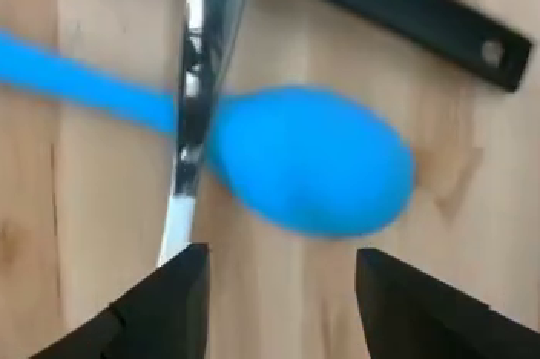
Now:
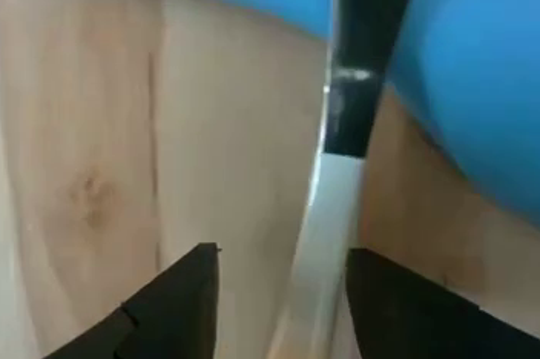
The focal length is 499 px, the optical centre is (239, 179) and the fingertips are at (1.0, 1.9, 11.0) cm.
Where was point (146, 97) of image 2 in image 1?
[49, 175]
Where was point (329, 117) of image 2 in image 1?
[176, 177]
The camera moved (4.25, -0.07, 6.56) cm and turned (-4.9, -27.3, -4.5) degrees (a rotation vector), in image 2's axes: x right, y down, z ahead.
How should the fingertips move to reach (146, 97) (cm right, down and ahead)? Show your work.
Same point in image 1: (49, 175)
Lens distortion: small
Without the rotation = (49, 175) rotated by (4.9, 27.3, 4.5) degrees = (298, 128)
Disparity in x = 298 − 146 = 152 px
Pixels from centre = 298 − 239 = 59 px
Depth = (focal length × move right − pixels from centre × move ahead) ÷ disparity = (499 × 4.25 − 59 × 6.56) ÷ 152 = (2120.75 − 387.04) ÷ 152 = 1733.71 ÷ 152 = 11.4 cm
Right of the camera = (x − centre x) × depth ÷ focal length = (146 − 239) × 11.4 ÷ 499 = -2.1 cm
Down from the camera = (y − centre y) × depth ÷ focal length = (97 − 179) × 11.4 ÷ 499 = -1.9 cm
From the fingertips = (right, down, depth) − fingertips = (-2.1, -1.9, 11.4) − (1.0, 1.9, 11.0) = (-3.1, -3.8, 0.4) cm
Is that point where the fingertips would close? no
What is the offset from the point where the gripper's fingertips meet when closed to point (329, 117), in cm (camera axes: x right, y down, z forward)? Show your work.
Same point in image 1: (176, 177)
Lens distortion: small
Without the rotation = (176, 177) rotated by (4.9, 27.3, 4.5) degrees = (424, 137)
Disparity in x = 424 − 329 = 95 px
Pixels from centre = 424 − 239 = 185 px
Depth = (focal length × move right − pixels from centre × move ahead) ÷ disparity = (499 × 4.25 − 185 × 6.56) ÷ 95 = (2120.75 − 1213.6) ÷ 95 = 907.15 ÷ 95 = 9.5 cm
Right of the camera = (x − centre x) × depth ÷ focal length = (329 − 239) × 9.5 ÷ 499 = 1.7 cm
Down from the camera = (y − centre y) × depth ÷ focal length = (117 − 179) × 9.5 ÷ 499 = -1.2 cm
From the fingertips = (right, down, depth) − fingertips = (1.7, -1.2, 9.5) − (1.0, 1.9, 11.0) = (0.7, -3.1, -1.5) cm
Is that point where the fingertips would close? no
